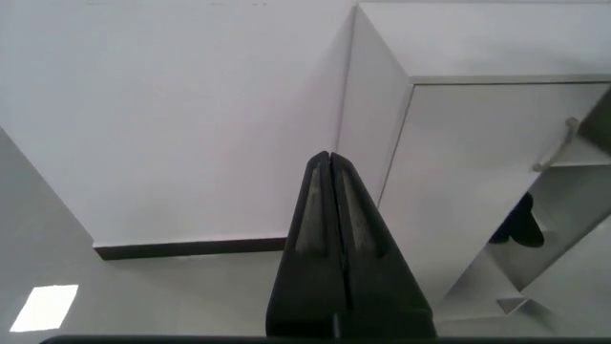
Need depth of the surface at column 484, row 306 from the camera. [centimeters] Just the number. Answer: 84
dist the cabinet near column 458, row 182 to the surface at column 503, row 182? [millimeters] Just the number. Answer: 70
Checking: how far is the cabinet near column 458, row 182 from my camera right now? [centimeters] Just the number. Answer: 45
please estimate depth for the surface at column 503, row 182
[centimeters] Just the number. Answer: 46
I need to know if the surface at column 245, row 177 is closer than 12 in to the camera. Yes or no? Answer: no
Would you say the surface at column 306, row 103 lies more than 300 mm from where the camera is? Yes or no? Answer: yes
